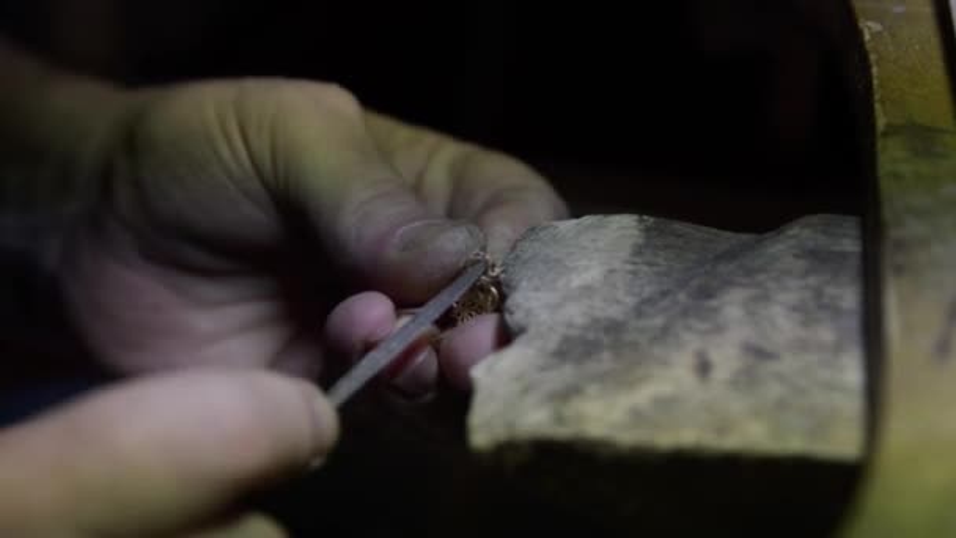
camera to the small jewelry piece seen at <480, 294> distance pls
Measure in centimetres. Answer: 39.2
